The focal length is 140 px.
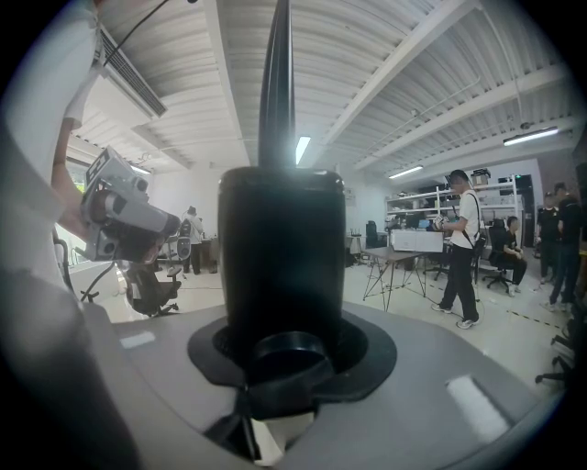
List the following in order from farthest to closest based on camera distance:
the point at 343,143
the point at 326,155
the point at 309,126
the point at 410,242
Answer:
1. the point at 326,155
2. the point at 343,143
3. the point at 309,126
4. the point at 410,242

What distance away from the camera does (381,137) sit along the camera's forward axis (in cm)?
231.0

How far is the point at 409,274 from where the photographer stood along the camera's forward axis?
7.572 ft

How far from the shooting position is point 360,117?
1.85 meters

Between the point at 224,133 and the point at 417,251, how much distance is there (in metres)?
3.69

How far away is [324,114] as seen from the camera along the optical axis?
1.86 metres

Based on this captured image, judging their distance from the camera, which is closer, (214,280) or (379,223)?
(214,280)

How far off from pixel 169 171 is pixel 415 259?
7.02m

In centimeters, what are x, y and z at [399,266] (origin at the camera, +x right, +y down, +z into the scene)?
(255.5, 94.8, 279.7)

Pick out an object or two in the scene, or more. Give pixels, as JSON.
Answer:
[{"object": "black post", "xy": [281, 240]}, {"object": "person", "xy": [459, 247]}]

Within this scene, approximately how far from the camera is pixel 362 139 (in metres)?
2.48

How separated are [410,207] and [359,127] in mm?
3128

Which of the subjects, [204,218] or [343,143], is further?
[204,218]

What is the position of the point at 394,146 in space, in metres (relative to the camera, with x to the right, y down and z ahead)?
(2.203, -1.758, 2.355)

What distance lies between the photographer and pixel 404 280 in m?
2.09

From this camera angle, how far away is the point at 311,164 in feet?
11.57

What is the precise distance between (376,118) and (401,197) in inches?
112.65

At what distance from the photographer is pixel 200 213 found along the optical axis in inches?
134.19
